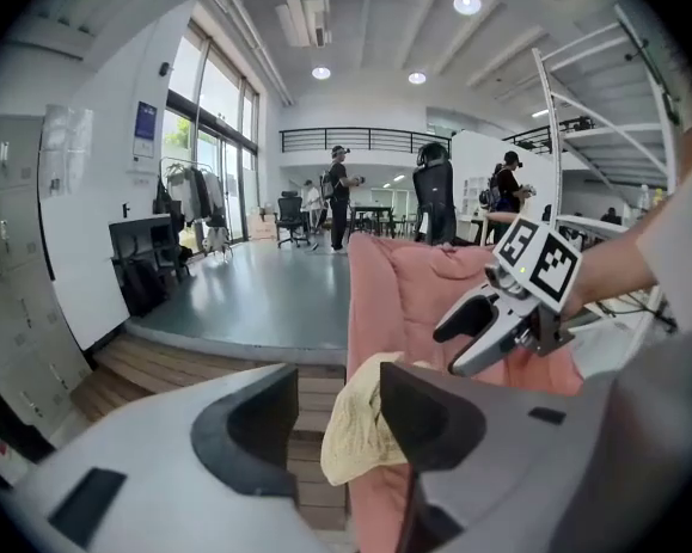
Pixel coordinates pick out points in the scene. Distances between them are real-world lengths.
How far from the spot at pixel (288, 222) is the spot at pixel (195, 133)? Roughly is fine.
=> About 2.5 m
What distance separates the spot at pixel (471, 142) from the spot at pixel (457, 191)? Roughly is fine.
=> About 1.7 m
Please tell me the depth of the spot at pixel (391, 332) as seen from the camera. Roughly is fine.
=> About 0.4 m
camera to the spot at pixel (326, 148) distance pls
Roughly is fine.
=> About 5.4 m
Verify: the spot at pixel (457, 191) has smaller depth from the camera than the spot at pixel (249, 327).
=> No
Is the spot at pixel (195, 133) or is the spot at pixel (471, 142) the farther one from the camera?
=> The spot at pixel (471, 142)
